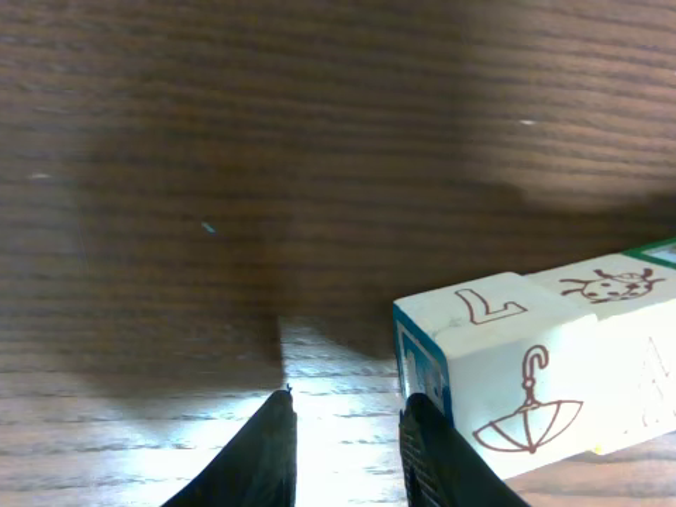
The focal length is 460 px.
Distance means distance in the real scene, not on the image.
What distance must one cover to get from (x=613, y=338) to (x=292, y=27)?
0.086 meters

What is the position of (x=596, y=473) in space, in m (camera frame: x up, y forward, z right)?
(-0.065, 0.131, 0.076)

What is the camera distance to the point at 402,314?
100mm

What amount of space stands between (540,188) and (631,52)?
3.8 centimetres

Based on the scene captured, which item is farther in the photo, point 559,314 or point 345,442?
point 345,442

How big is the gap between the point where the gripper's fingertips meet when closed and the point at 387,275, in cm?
3.2

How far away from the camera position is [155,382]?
9.9 cm

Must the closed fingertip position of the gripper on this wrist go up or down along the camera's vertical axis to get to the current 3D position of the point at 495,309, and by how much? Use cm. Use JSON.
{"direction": "up", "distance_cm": 2.3}

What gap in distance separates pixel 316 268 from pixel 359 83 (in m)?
0.040

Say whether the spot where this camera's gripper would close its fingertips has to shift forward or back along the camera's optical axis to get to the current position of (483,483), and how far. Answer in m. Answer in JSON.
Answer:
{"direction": "back", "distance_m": 0.037}

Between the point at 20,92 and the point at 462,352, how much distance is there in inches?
3.59

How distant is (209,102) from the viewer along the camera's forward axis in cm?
8.9

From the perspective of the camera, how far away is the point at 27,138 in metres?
0.085

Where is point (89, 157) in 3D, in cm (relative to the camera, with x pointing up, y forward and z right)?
(1.8, 8.7, -4.7)

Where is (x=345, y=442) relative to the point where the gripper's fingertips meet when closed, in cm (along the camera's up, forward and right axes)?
(-1.3, 1.7, 0.0)

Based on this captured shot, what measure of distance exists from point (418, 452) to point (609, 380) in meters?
0.042

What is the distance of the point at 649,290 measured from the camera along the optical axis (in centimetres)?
9.2

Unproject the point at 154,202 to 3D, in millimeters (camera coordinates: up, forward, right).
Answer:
(10, 91, -36)

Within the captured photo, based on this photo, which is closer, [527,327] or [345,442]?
[527,327]

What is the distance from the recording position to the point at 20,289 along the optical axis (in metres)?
0.090

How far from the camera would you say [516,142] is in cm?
10.4

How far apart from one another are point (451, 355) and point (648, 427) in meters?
0.049

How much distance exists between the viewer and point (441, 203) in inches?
4.06

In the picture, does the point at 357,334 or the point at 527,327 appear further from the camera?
the point at 357,334

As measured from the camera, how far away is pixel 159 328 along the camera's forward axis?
9.7 centimetres
